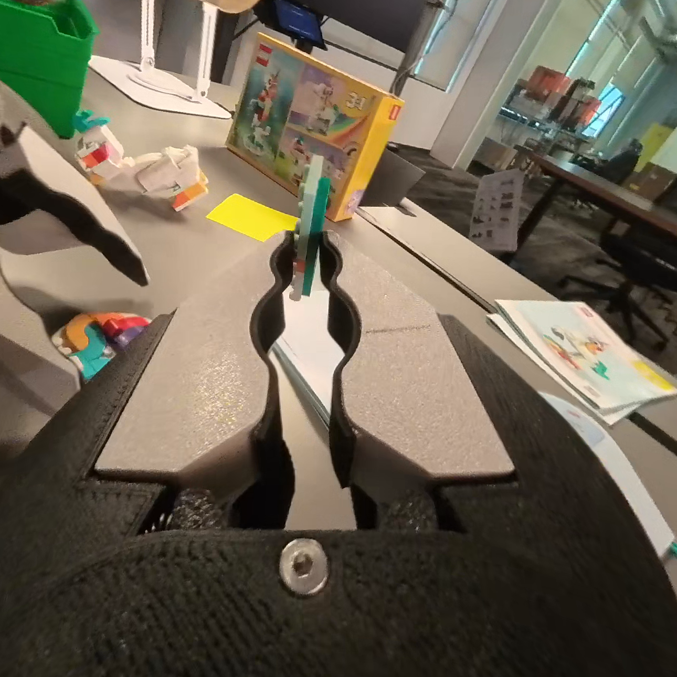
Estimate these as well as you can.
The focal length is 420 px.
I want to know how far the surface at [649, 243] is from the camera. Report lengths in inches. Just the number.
97.6
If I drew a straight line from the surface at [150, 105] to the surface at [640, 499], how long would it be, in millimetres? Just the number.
645
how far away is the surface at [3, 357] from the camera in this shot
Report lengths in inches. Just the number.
5.6
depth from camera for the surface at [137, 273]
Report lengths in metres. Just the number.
0.232
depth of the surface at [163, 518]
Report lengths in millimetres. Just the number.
64
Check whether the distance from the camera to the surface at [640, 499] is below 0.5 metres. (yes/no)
yes
